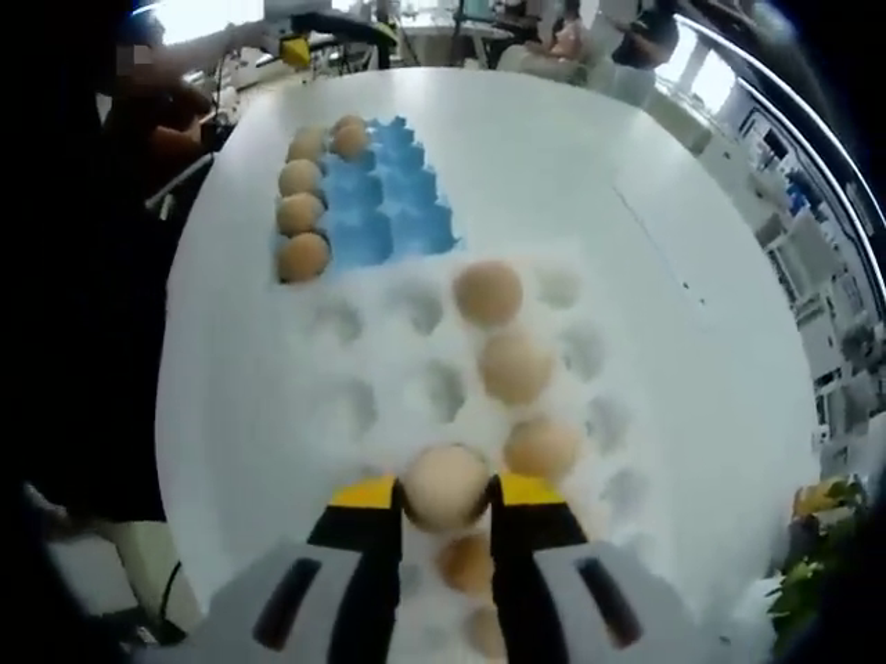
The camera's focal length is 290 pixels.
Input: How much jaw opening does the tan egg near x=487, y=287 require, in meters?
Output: 0.042 meters wide.
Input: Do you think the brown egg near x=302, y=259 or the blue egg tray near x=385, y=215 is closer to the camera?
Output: It looks like the brown egg is nearer.
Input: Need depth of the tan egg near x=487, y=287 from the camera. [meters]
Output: I'd estimate 0.170 meters.
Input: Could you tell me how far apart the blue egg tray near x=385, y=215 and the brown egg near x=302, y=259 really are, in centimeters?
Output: Around 7.0 centimeters.
